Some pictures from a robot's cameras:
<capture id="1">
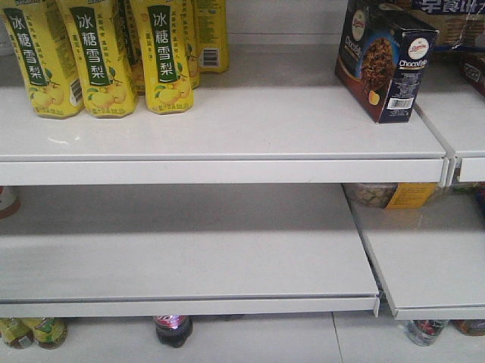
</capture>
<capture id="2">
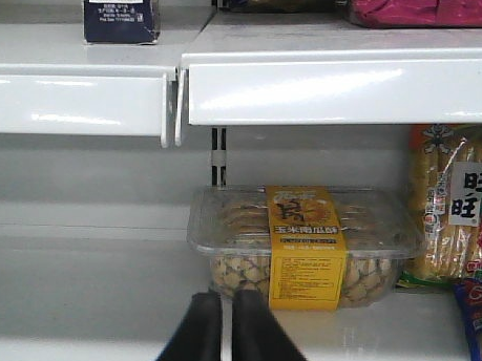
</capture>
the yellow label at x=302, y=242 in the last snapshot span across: 75 millimeters
